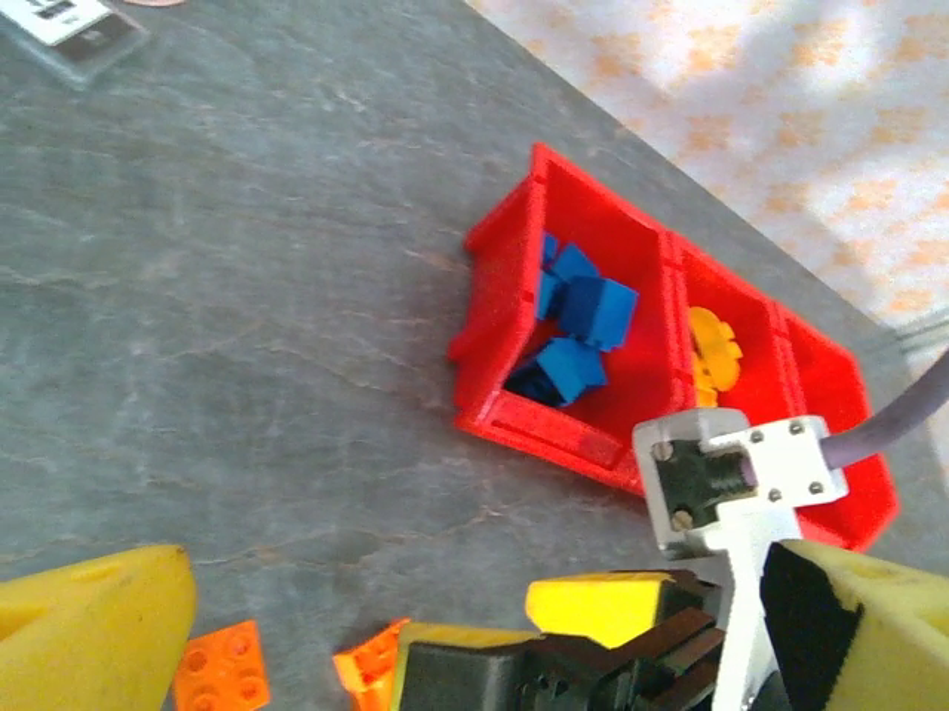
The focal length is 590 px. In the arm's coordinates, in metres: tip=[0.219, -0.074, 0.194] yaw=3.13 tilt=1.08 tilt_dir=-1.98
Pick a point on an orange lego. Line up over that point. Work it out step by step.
Orange lego: pixel (223, 674)
Spot straight below the gripper: (211, 631)
Offset right in the image ≈ 0.007 m
Offset up in the image ≈ -0.015 m
Image right, in the arm's axes = (cos(yaw), sin(yaw)) = (cos(3.13), sin(3.13)) = (-1.000, 0.012)
Image up, in the arm's axes = (-sin(yaw), cos(yaw)) = (-0.012, -1.000)
Move = offset right × image right + offset up × image up = 0.007 × (-1.000, 0.012) + (-0.015) × (-0.012, -1.000) = (-0.007, 0.015) m
New position = tip + move = (0.219, -0.074) + (-0.007, 0.015) = (0.212, -0.059) m
Length of the move = √((-0.007)² + 0.015²) = 0.017 m
Already lined up (within 0.02 m)? 0.017 < 0.02, so yes
